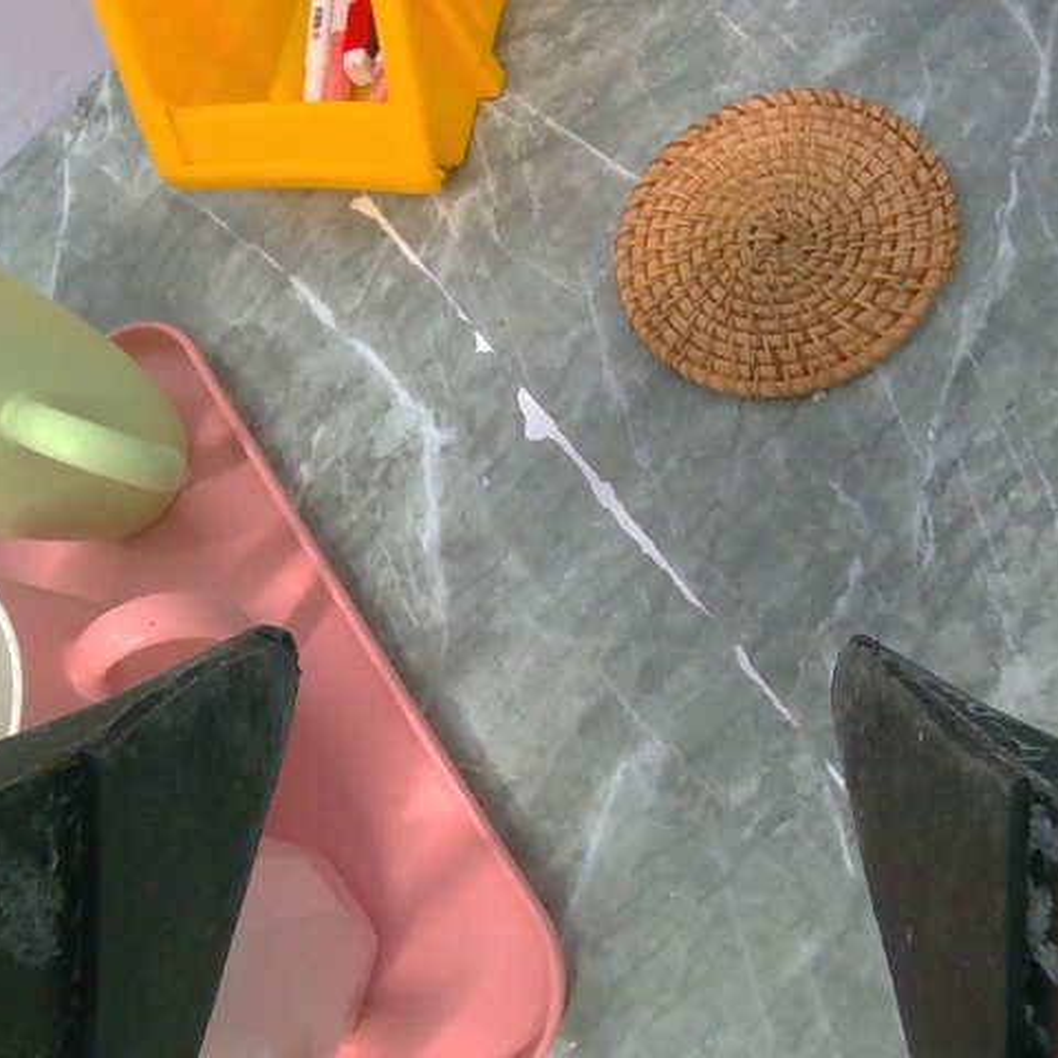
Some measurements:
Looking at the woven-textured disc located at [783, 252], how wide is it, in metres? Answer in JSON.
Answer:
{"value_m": 0.11}
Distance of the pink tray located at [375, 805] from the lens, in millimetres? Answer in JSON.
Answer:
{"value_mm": 297}
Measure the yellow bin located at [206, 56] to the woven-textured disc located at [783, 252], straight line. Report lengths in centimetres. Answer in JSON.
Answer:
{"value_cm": 23}
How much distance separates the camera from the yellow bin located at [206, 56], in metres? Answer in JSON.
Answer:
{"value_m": 0.36}
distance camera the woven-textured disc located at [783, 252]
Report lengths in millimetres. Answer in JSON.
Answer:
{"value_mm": 299}
